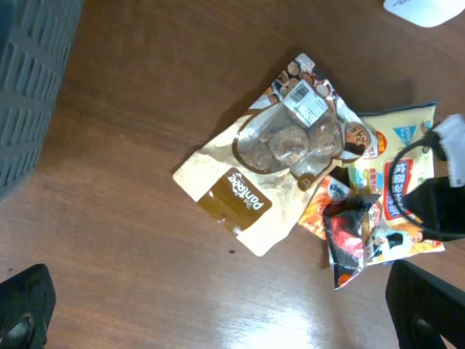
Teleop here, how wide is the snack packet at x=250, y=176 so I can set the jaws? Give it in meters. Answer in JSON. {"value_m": 0.132}
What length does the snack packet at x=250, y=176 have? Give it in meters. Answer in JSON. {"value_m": 0.223}
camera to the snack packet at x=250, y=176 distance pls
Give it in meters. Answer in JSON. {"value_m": 0.419}
